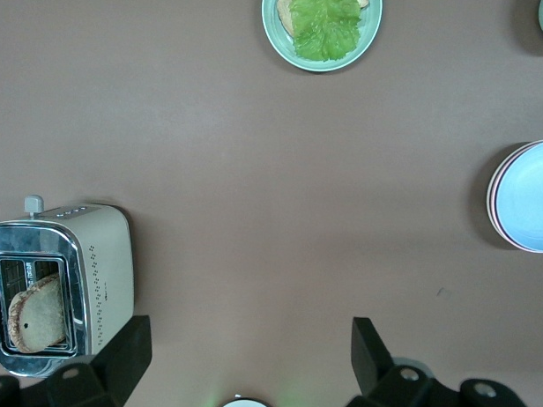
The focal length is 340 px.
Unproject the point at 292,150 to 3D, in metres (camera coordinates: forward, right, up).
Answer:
(0.621, 0.037, 0.096)

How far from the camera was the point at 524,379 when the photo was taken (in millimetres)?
669

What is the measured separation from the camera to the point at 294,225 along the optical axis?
63.9cm

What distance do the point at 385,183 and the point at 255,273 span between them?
0.972 feet

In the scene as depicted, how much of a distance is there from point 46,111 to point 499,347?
0.97 meters

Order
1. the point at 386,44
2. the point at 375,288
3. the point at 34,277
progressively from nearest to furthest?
1. the point at 34,277
2. the point at 386,44
3. the point at 375,288

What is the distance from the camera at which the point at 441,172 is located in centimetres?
62.2

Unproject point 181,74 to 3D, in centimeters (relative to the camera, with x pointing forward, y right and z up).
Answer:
(60.9, -16.1, 22.9)

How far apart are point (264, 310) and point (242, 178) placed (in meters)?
0.26

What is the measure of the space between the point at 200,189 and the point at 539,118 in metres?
0.62

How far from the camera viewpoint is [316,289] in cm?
65.5

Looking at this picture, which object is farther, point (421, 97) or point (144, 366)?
point (421, 97)

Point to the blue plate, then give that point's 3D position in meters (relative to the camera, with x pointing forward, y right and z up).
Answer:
(527, 197), at (0.605, 0.459, 0.010)

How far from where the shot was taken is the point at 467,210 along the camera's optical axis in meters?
0.63

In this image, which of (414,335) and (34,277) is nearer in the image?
(34,277)

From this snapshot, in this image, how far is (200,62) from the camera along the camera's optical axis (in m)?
0.61

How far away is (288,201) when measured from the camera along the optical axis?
63.3 centimetres

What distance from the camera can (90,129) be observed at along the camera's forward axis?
626 millimetres
